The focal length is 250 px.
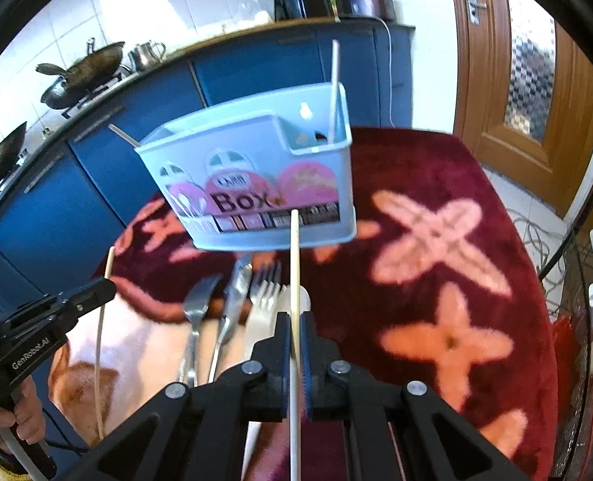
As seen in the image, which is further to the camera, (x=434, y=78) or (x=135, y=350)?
(x=434, y=78)

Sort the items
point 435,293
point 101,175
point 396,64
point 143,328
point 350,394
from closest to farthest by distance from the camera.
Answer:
point 350,394 → point 435,293 → point 143,328 → point 101,175 → point 396,64

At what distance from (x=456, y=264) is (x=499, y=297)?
54 millimetres

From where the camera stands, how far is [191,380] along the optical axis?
0.163m

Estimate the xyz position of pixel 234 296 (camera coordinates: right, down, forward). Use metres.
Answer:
(-0.055, 0.050, 0.213)

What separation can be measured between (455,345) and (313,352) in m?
0.131

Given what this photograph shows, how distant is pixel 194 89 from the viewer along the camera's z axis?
546 mm

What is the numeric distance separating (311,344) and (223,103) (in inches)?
28.61

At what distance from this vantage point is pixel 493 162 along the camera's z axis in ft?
3.513

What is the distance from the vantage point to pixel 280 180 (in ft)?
0.638

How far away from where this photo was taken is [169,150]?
180 mm

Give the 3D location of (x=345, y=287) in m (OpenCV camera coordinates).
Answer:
(0.041, 0.039, 0.201)

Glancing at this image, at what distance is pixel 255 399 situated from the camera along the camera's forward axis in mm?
65

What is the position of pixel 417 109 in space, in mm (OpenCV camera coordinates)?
(758, -834, 1270)

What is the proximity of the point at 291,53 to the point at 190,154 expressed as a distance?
2.409 ft

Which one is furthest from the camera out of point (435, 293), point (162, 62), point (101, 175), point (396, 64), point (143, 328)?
point (396, 64)

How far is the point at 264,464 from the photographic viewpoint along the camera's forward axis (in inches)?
4.53

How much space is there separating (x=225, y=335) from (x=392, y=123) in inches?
55.88

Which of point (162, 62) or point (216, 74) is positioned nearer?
point (162, 62)

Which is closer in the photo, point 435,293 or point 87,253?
point 435,293

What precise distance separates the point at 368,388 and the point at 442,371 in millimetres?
116

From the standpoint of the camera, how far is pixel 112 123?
0.440m

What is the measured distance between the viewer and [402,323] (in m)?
0.168
